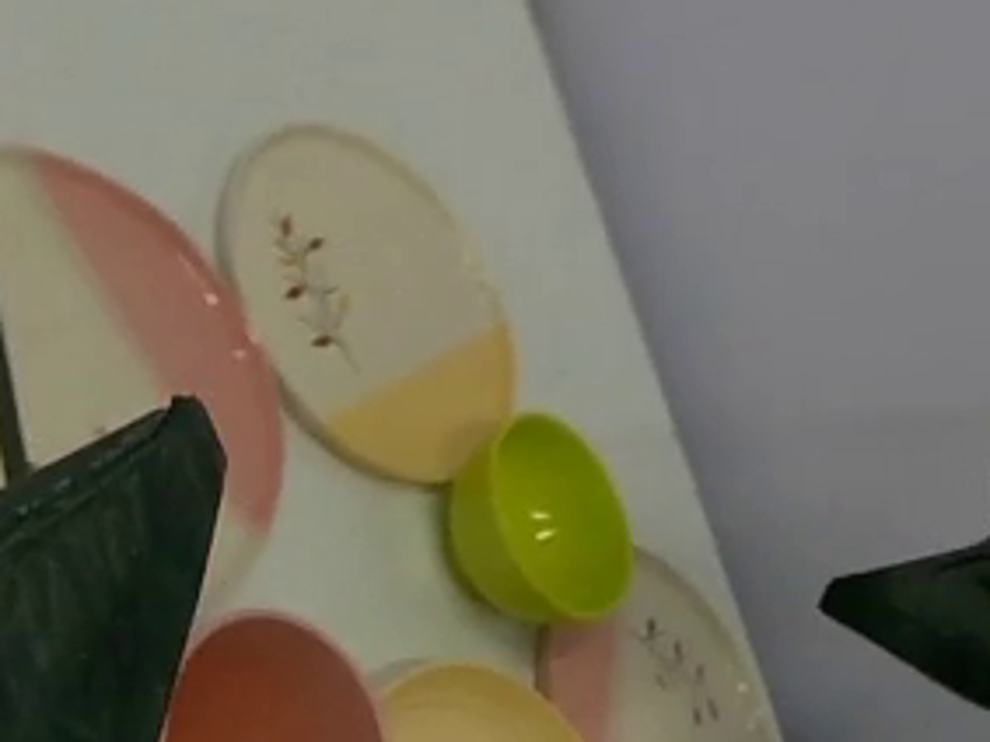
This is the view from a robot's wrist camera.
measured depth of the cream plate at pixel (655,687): 784 mm.
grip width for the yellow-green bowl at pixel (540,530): 108 mm.
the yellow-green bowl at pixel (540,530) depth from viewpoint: 733 mm.
